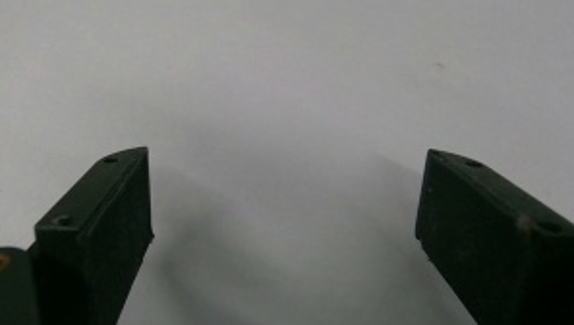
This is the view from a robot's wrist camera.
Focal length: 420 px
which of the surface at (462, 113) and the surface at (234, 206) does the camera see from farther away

the surface at (462, 113)

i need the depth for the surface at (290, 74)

14 centimetres

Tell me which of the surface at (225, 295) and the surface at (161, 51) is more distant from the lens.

the surface at (161, 51)

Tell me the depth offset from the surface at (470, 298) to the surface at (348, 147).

5 centimetres

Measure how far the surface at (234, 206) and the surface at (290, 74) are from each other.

5 centimetres

